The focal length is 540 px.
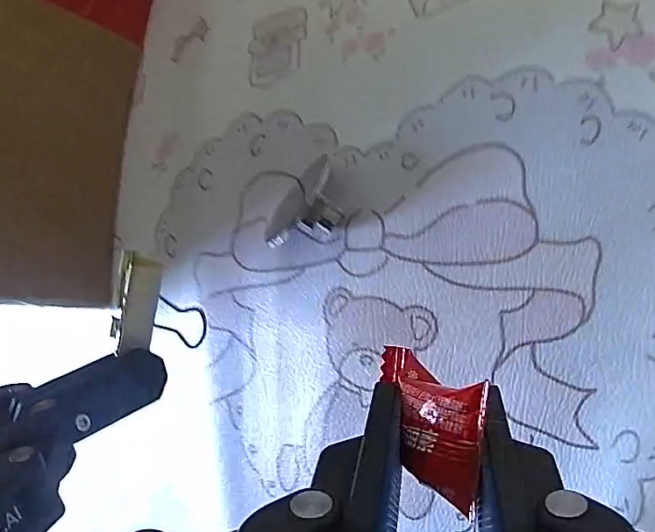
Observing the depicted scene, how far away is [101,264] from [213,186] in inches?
3.20

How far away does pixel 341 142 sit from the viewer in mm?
202

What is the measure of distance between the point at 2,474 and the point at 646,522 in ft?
0.589

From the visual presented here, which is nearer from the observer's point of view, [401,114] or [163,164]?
[401,114]

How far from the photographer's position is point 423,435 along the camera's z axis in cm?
10.5

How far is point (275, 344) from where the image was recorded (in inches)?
8.22

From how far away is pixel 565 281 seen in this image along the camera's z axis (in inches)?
6.01

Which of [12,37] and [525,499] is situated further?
[12,37]

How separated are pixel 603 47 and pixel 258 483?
209mm

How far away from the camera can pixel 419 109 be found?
0.185 metres

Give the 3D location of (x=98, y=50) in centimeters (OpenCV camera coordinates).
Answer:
(-12.8, -11.3, 25.6)

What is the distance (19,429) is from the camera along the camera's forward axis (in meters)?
0.135

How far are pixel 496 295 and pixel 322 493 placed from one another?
0.103 m

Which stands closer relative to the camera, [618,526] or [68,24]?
[618,526]

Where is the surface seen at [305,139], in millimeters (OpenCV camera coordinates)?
(-10, -50, 211)

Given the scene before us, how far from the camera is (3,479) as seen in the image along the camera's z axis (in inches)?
4.19

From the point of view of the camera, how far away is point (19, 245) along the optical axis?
223 millimetres

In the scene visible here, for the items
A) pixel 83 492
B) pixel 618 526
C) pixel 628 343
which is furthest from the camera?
pixel 83 492

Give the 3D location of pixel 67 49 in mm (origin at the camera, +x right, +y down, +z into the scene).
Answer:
(-138, -108, 239)

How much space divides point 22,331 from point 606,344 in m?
0.363

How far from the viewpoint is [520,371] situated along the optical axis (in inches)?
6.21

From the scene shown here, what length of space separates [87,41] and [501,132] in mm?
217

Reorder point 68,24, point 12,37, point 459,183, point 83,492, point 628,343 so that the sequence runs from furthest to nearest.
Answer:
point 83,492 → point 68,24 → point 12,37 → point 459,183 → point 628,343
